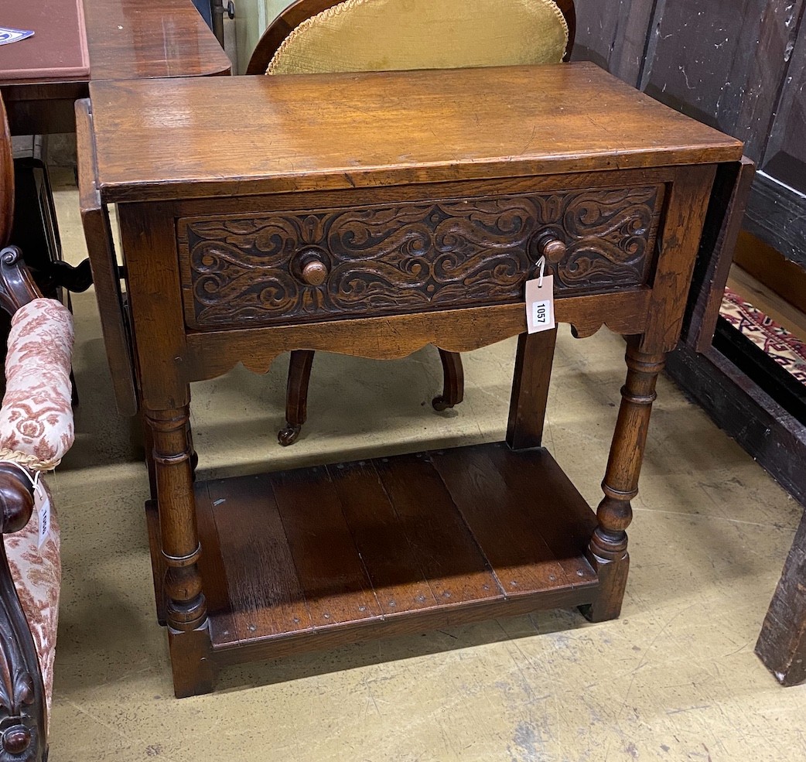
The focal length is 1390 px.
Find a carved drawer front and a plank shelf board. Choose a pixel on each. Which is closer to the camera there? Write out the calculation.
Carved drawer front: at (411, 253), depth ~ 155.0 cm
Plank shelf board: at (387, 549), depth ~ 191.9 cm
Comparison: 155.0 < 191.9
Closer: carved drawer front
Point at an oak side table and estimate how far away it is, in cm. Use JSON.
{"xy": [387, 291], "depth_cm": 156.6}
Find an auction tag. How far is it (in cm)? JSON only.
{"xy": [42, 511], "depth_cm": 147.9}
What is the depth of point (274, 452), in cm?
229.8
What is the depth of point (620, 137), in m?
1.57
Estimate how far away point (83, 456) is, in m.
2.27
